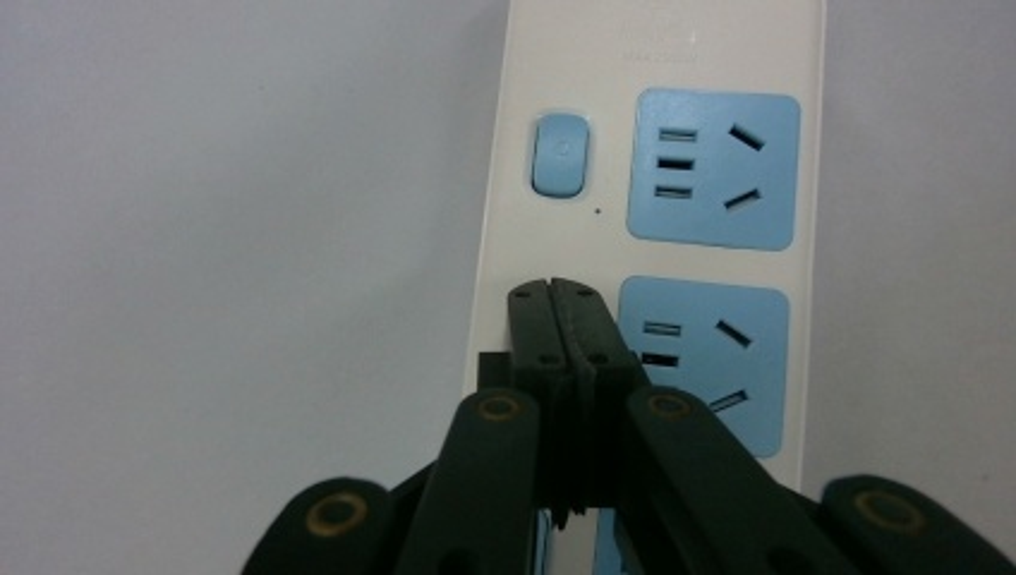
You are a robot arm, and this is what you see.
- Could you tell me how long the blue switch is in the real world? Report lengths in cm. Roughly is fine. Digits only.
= 2
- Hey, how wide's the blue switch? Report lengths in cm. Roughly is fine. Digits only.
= 1
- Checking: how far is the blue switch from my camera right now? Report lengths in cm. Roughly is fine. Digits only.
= 12
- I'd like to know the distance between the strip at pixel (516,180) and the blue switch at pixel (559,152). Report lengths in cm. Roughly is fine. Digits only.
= 1
